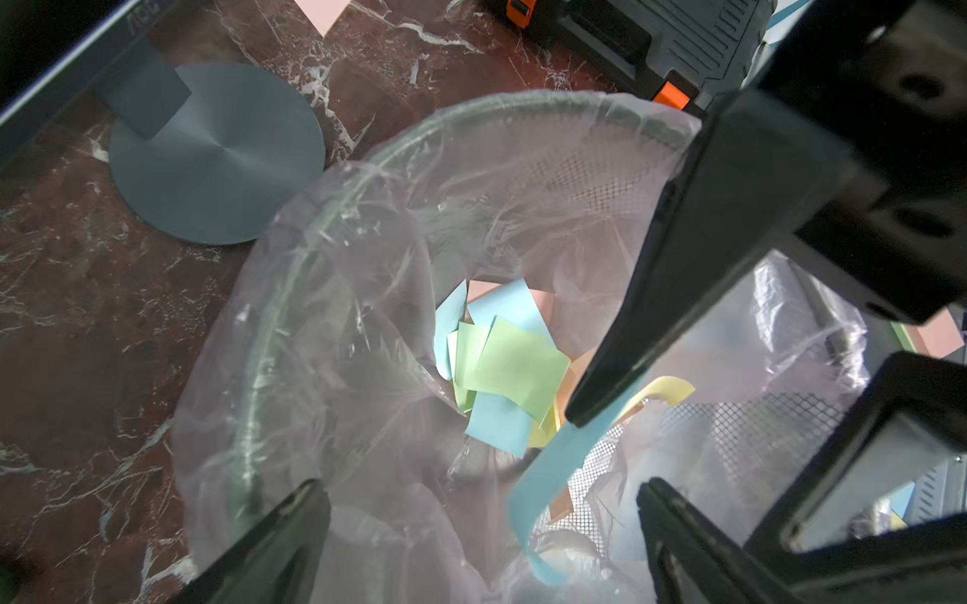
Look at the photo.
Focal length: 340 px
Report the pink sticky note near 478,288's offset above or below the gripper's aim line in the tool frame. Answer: down 3.0 centimeters
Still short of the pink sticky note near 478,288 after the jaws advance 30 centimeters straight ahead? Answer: no
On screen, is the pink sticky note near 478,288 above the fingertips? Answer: yes
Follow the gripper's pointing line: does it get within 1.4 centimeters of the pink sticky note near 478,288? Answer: no
